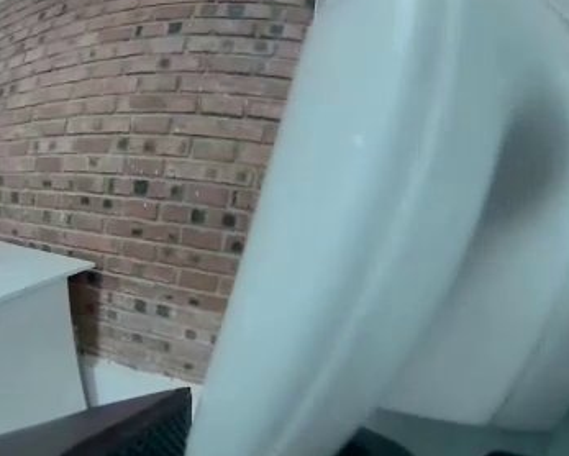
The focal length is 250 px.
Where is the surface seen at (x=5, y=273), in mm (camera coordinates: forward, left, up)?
(394, 720, -92)

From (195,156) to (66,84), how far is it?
0.56m

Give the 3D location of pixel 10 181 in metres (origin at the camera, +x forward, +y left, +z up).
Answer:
(0.595, 1.001, 0.225)

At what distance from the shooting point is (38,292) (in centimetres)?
40.6

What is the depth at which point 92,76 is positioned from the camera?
1.953 ft

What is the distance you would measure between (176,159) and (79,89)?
0.44 metres

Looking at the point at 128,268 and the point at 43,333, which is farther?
the point at 128,268

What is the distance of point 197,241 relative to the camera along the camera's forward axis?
667 mm

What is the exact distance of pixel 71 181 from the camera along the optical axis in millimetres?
620

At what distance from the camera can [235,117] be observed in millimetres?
643

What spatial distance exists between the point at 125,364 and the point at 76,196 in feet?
2.05

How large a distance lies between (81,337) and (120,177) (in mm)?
619

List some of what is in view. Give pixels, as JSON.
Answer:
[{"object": "handle", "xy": [366, 218]}]

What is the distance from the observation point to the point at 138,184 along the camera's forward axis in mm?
640

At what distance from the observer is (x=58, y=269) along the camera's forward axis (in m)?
0.51

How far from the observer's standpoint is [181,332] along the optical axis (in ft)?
2.26

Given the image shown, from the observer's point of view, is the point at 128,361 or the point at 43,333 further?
the point at 128,361
